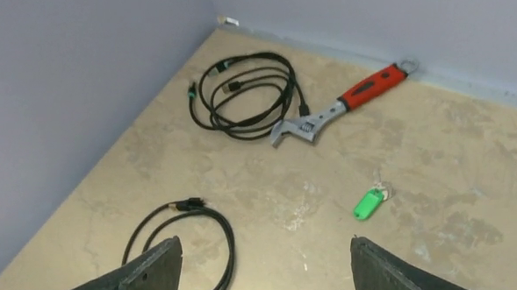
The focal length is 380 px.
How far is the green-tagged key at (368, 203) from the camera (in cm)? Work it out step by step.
Real size ≈ 4.9 cm
Edges: (356, 218), (380, 190)
Apparent size = √((380 - 356)² + (218 - 190)²) = 37 px
Distance from the camera = focal length · real size / apparent size = 380 · 4.9 / 37 = 50.3 cm
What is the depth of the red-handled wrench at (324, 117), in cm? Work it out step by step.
Real size ≈ 23.6 cm
Edges: (272, 144), (411, 73)
Apparent size = √((411 - 272)² + (144 - 73)²) = 156 px
Distance from the camera = focal length · real size / apparent size = 380 · 23.6 / 156 = 57.5 cm
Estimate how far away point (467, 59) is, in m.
0.530
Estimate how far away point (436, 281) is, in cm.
9.2
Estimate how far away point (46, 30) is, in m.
0.556
